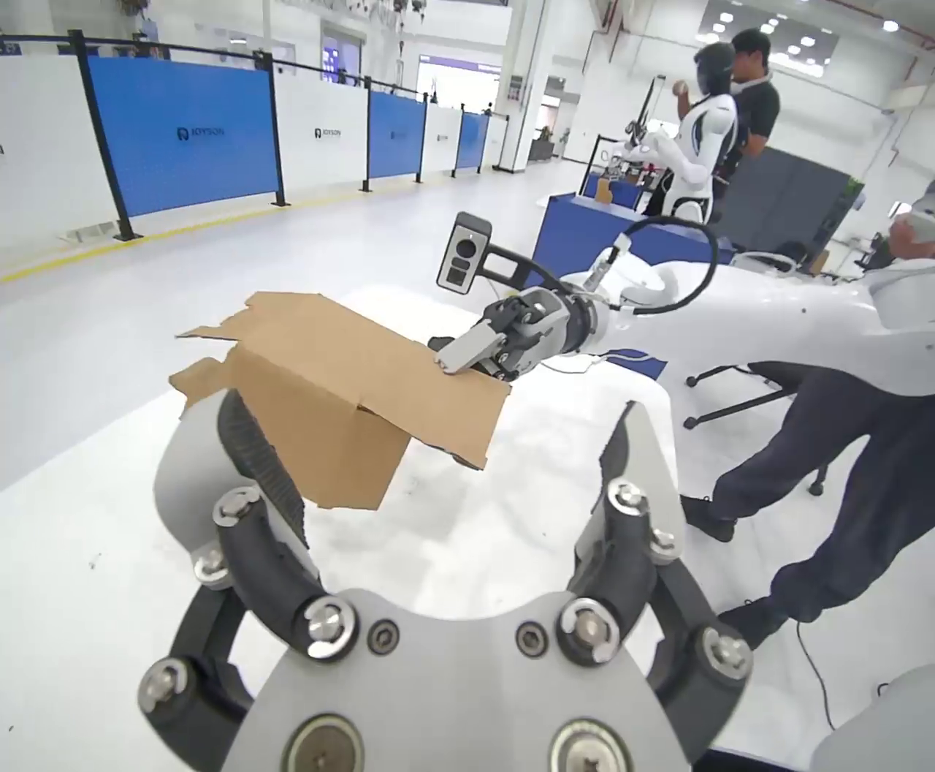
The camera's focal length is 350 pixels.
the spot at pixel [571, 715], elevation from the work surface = 9.7 in
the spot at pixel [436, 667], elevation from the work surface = 9.5 in
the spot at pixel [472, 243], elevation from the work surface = 8.6 in
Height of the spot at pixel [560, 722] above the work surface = 9.6 in
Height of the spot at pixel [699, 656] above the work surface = 9.4 in
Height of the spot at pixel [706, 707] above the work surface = 9.4 in
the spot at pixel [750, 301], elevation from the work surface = 9.0 in
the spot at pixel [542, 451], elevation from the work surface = 0.0 in
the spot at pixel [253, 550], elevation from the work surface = 9.3 in
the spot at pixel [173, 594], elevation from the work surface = 0.0 in
